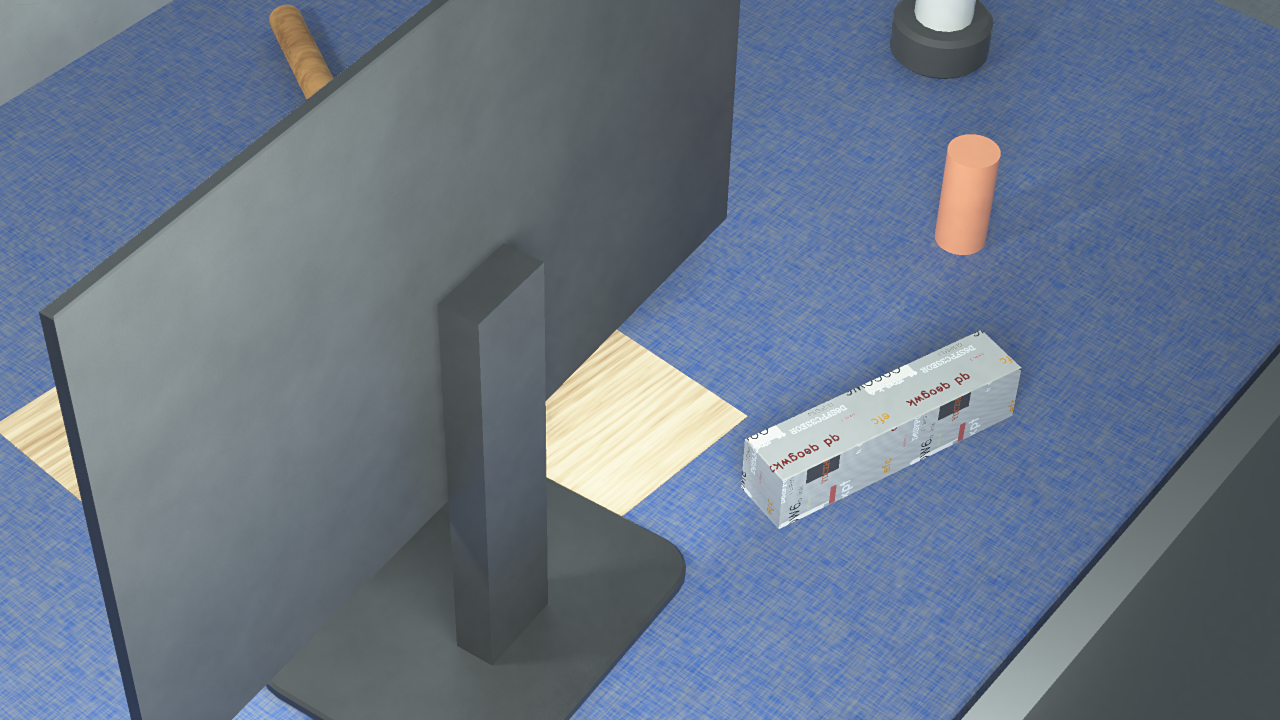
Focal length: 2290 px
Estimate the camera's range to the surface at <175, 619>. Roughly is fine. 104 centimeters.
Estimate the camera's range to the cylinder near <967, 194>. Roughly is fine. 154 centimeters.
Estimate the camera's range to the box near <879, 428>. Roughly is fine. 140 centimeters.
Estimate the camera's range to the monitor near <396, 371>. Roughly is fine. 112 centimeters.
